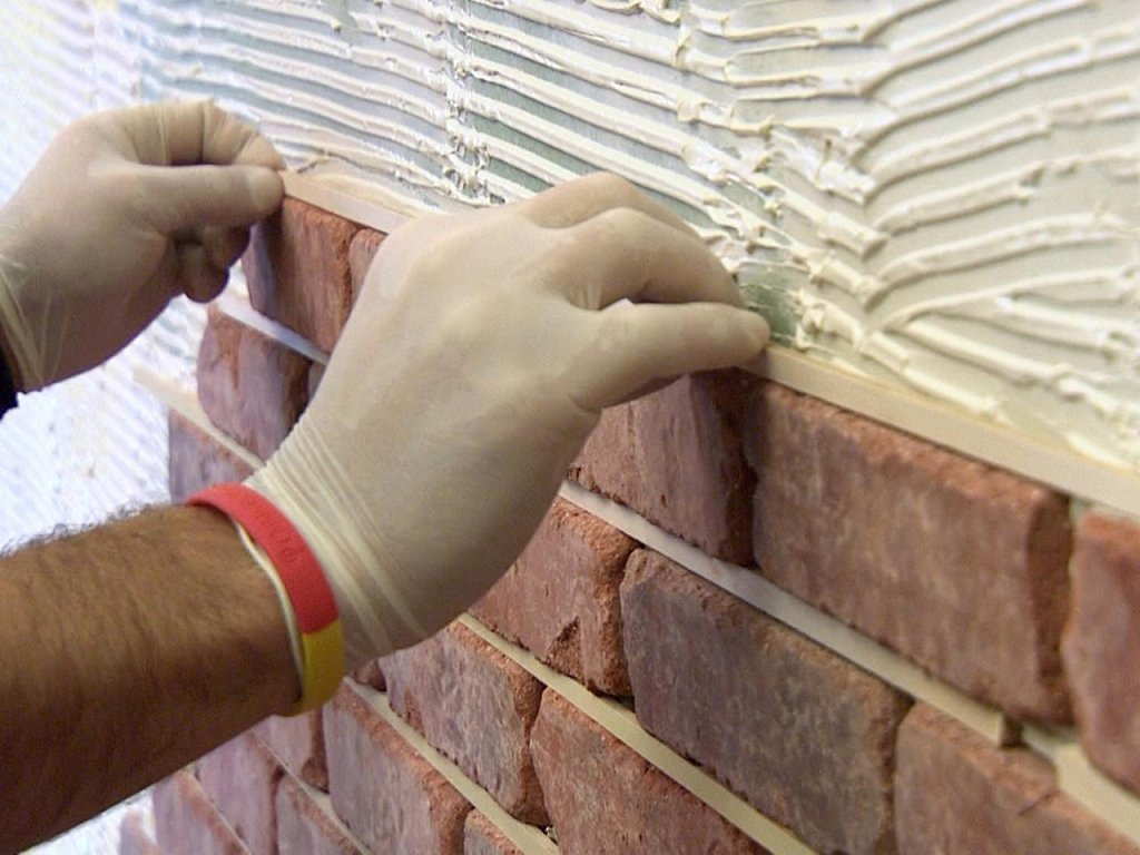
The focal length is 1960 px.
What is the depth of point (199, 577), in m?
0.633
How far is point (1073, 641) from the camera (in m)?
0.525
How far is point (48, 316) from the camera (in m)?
0.838
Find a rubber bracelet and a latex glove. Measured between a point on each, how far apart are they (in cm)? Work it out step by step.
Rubber bracelet: at (293, 581), depth ≈ 63.4 cm
Latex glove: at (488, 390), depth ≈ 60.9 cm
Offset across the image ≈ 8.9 cm
Depth offset = 63.4 - 60.9 = 2.5 cm
Distance = √(offset across the image² + depth offset²) = √(8.9² + 2.5²) = 9.2 cm
